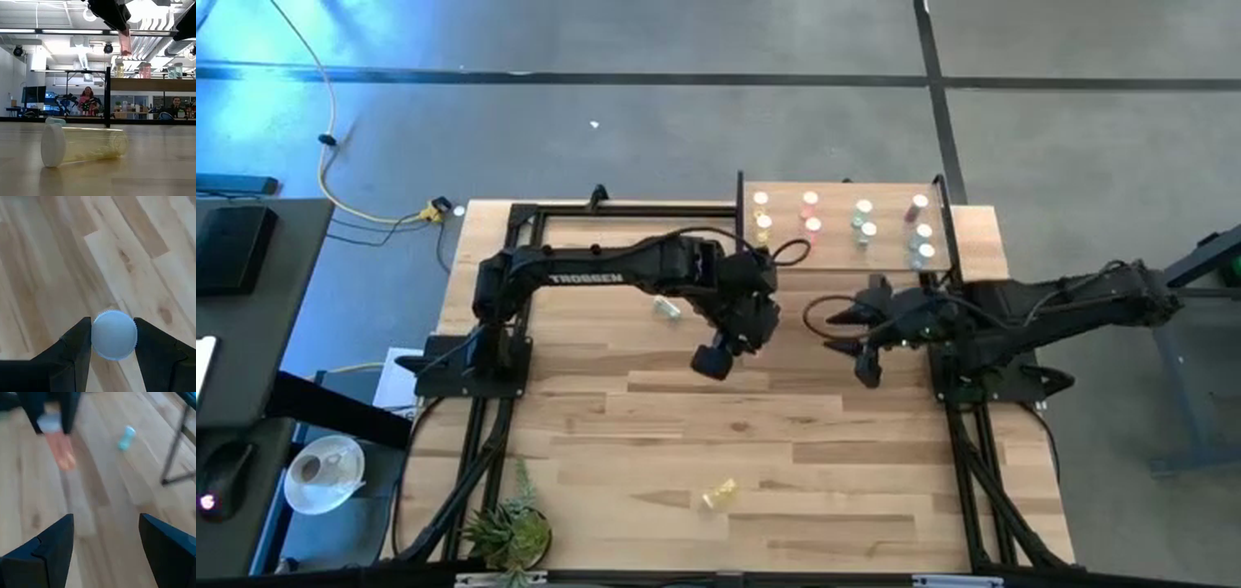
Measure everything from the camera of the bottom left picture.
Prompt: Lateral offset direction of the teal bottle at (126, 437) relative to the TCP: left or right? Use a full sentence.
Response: To reach the teal bottle at (126, 437), the hand has to go right.

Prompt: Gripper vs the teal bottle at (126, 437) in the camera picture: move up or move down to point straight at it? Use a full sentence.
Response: To aim directly at the teal bottle at (126, 437), the end effector must shift, in its own camera frame, up.

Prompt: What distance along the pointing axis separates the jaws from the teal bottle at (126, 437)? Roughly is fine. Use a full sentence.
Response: In the gripper's forward direction, the gap from the tips to the teal bottle at (126, 437) measures 36 centimetres.

